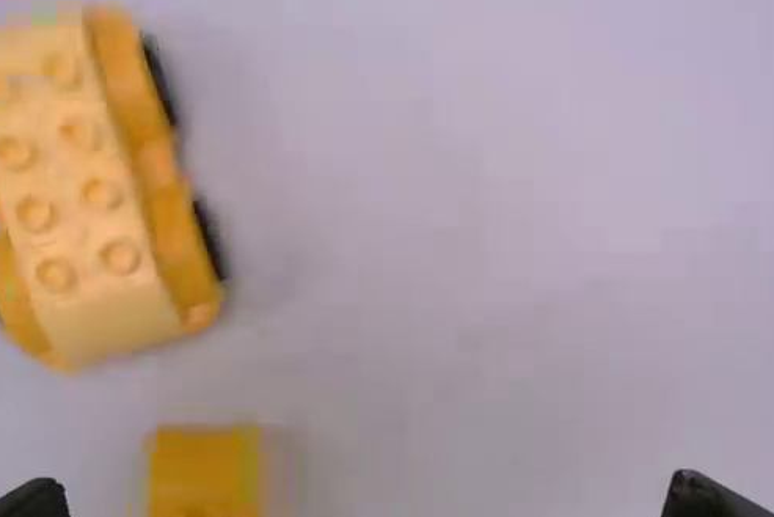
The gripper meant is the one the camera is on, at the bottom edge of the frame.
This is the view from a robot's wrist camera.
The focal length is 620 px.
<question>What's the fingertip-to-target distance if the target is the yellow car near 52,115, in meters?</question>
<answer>around 0.120m</answer>
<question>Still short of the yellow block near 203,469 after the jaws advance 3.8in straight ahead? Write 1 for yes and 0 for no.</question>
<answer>0</answer>
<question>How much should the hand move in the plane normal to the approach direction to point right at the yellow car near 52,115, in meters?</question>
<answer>left 0.076m / up 0.044m</answer>
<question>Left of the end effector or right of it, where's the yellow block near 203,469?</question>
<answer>left</answer>
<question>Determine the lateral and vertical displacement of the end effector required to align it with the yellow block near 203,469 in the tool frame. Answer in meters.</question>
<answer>left 0.045m / down 0.049m</answer>
